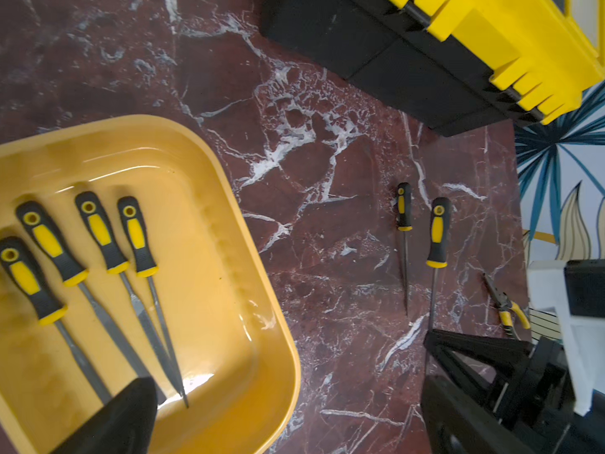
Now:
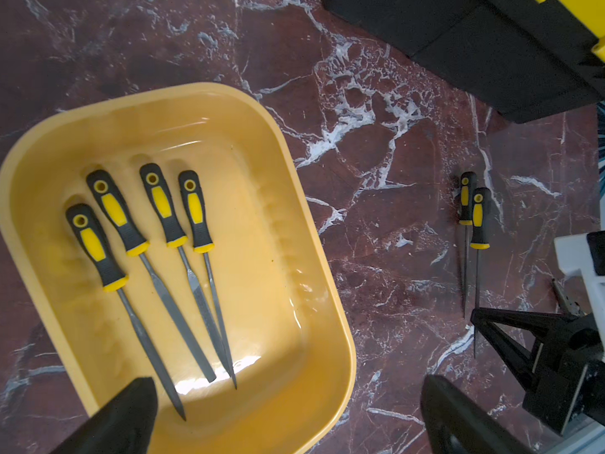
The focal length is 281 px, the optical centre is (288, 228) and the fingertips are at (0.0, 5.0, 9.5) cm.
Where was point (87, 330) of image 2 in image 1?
[19, 367]
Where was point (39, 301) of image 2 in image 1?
out of view
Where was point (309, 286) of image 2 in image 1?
[254, 302]
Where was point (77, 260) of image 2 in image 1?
[6, 295]
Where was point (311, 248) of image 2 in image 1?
[252, 265]
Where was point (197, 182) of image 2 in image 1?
[137, 208]
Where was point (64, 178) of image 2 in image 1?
out of view
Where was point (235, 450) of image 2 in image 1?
out of view
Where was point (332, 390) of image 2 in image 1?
[281, 397]
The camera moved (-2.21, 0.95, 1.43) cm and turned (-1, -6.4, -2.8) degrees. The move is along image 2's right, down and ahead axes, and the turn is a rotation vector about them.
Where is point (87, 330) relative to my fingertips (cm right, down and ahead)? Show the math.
In image 1: (19, 367)
Lens distortion: small
With the camera's turn undone = (19, 367) rotated by (1, 6.4, 2.8) degrees = (70, 337)
Parallax in x = 70 - 87 = -17 px
Pixels from centre = 70 - 288 = -218 px
Depth = (focal length * move right - pixels from centre * move ahead) / parallax = (281 * (-2.21) - (-218) * 1.43) / (-17) = (-621.01 - (-311.74)) / (-17) = -309.27 / (-17) = 18.2 cm
Right of the camera ≈ -13.0 cm
Down from the camera ≈ 6.1 cm
From the fingertips = (right, down, depth) - fingertips = (-13.0, 6.1, 18.2) - (0.0, 5.0, 9.5) = (-13.0, 1.1, 8.7) cm
Would the fingertips close on that exact spot? no
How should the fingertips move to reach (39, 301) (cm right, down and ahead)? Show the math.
In image 1: out of view, so can't triangulate
Estimated depth ≈ 14.5 cm
Right of the camera ≈ -12.9 cm
Down from the camera ≈ 3.5 cm
From the fingertips = (right, down, depth) - fingertips = (-12.9, 3.5, 14.5) - (0.0, 5.0, 9.5) = (-12.9, -1.5, 5.0) cm
Would the fingertips close on that exact spot? no
